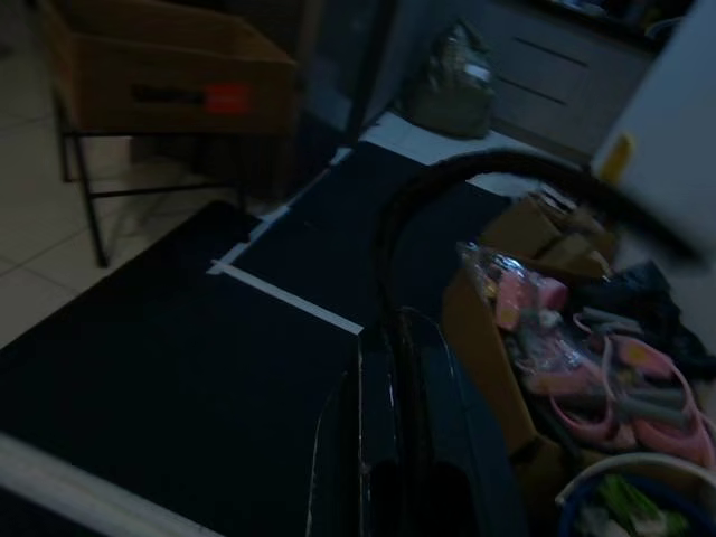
**What's the distance to point [255, 115] from the camera position? A rough figure will do.**
around 1054 millimetres

**What's the distance to point [131, 60] from the camera position? A rough figure will do.**
around 841 millimetres

**What's the distance to point [150, 512] from the camera position? A rough figure will do.**
around 740 millimetres

**What's the distance to point [663, 321] from the camera position? A rough figure will do.**
around 891 millimetres

**What's the distance to point [77, 451] from the camera position? A rough figure will do.**
around 799 millimetres

